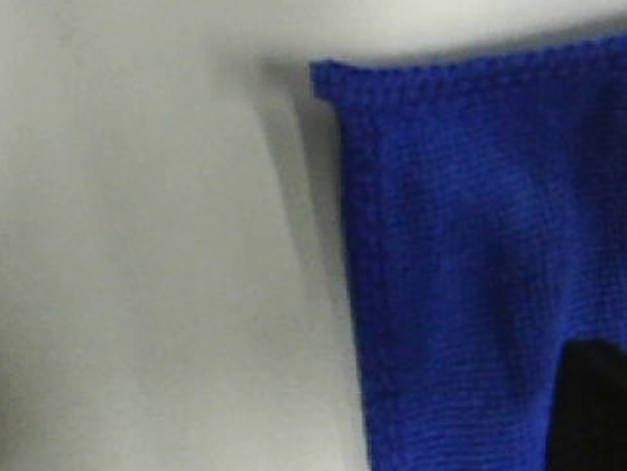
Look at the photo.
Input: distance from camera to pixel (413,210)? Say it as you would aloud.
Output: thirteen centimetres
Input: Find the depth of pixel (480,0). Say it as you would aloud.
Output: thirteen centimetres
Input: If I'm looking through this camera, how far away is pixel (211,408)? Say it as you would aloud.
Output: thirteen centimetres
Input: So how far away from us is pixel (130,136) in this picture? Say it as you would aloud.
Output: twelve centimetres
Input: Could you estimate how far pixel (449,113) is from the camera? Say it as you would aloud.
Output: thirteen centimetres
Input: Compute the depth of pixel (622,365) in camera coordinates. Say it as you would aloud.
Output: eleven centimetres
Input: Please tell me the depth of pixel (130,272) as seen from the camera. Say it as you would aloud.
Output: thirteen centimetres
